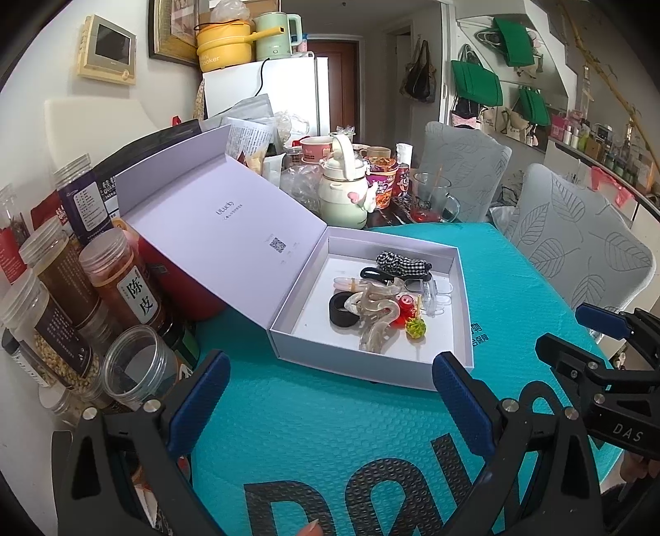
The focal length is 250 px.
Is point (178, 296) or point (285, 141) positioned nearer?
point (178, 296)

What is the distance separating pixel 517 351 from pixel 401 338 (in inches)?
7.10

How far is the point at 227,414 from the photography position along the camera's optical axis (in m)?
0.241

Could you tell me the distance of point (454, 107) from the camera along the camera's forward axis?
145.4 cm

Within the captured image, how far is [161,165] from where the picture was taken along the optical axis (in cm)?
23.8

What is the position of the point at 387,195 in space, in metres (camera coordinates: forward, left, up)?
(0.580, -0.143, 0.202)

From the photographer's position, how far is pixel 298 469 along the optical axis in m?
0.197

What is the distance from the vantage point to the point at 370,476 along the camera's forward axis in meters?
0.189

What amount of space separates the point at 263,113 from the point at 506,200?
6.241ft

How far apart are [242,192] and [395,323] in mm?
282

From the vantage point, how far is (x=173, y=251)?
0.780ft

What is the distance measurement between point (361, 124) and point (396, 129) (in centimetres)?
101.7

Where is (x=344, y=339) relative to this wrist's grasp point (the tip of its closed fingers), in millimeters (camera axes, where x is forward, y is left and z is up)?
(184, -20, -42)

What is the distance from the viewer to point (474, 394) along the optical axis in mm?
72

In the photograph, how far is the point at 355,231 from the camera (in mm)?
406

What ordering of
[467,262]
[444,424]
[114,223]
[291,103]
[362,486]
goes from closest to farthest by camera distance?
[362,486] → [444,424] → [114,223] → [467,262] → [291,103]

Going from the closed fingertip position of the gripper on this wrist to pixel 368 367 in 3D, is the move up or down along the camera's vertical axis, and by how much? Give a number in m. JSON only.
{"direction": "down", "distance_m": 0.059}

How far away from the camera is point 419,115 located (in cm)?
190.9

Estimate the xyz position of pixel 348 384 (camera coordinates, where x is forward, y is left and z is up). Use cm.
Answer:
(27.0, -2.3, -12.1)

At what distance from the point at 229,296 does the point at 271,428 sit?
0.149 meters

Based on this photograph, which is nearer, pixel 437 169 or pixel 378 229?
pixel 378 229

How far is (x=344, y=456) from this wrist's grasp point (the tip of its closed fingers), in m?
0.163

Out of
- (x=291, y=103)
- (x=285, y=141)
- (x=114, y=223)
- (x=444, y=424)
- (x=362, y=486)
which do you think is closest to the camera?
(x=362, y=486)

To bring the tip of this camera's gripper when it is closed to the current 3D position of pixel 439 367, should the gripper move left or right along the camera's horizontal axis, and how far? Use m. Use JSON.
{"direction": "right", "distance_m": 0.050}

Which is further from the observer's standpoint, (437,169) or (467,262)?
(437,169)

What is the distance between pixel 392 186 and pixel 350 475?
58.1 cm

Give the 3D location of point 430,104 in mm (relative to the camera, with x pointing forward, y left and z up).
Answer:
(1631, -862, 1472)
